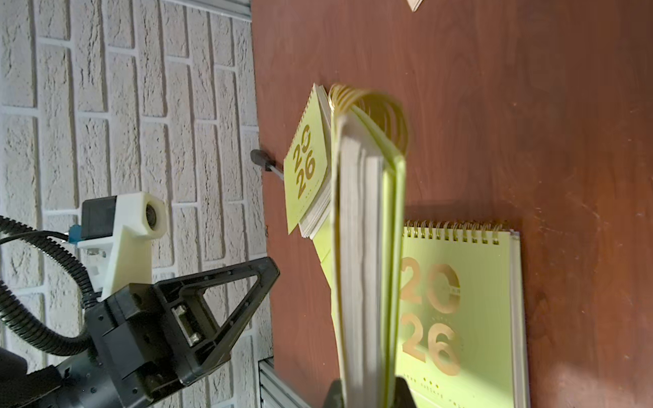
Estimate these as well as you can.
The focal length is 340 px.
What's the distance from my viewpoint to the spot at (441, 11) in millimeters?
Around 278mm
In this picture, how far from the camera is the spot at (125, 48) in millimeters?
Around 697mm
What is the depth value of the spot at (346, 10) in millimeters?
Around 406mm
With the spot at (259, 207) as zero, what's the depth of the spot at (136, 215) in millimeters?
Around -478mm
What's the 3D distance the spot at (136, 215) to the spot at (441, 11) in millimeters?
Around 299mm
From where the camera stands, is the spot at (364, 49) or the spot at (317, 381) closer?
The spot at (364, 49)
